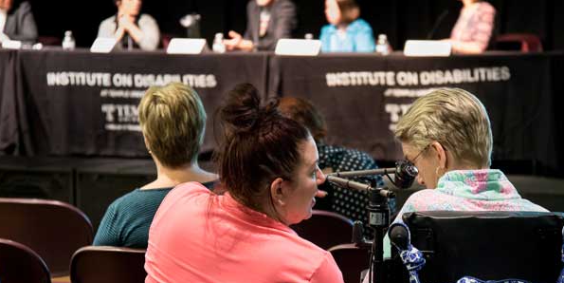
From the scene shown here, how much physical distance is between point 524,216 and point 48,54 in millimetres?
6559

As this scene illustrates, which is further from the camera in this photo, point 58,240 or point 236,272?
point 58,240

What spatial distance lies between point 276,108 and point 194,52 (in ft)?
20.6

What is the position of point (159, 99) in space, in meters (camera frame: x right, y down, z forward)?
(-0.36, -0.13, 4.79)

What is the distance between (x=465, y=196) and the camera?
3.53 m

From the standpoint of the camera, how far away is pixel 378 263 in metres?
3.35

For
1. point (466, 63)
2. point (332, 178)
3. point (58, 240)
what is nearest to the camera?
point (332, 178)

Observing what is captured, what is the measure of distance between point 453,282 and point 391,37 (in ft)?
35.4

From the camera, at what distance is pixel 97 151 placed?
31.3 feet

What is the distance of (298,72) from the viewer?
9058mm

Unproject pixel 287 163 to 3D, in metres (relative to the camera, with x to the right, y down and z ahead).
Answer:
(0.01, 0.04, 2.92)

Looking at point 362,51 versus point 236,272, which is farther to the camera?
point 362,51

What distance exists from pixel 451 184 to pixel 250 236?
0.77 m

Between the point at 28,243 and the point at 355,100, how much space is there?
3656mm

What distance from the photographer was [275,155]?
2.91m

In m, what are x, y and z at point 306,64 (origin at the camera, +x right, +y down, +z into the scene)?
(0.14, -0.43, 9.03)

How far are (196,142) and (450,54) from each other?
4162 mm

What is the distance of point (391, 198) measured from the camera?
3.35m

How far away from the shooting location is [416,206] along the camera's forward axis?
352 cm

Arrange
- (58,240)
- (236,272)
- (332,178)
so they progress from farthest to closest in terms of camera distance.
(58,240)
(332,178)
(236,272)

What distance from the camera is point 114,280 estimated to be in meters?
4.18

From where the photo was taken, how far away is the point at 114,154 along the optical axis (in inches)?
375
